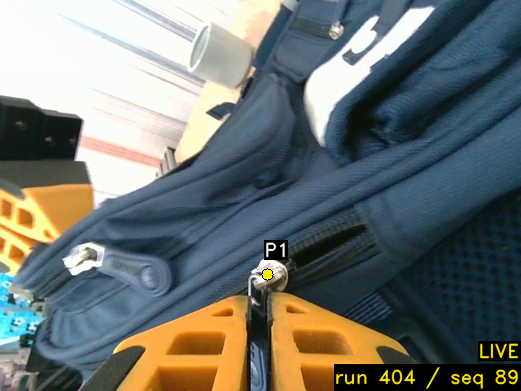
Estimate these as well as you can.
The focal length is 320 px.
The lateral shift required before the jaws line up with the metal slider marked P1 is 2 mm right.
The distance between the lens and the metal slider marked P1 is 98 mm.
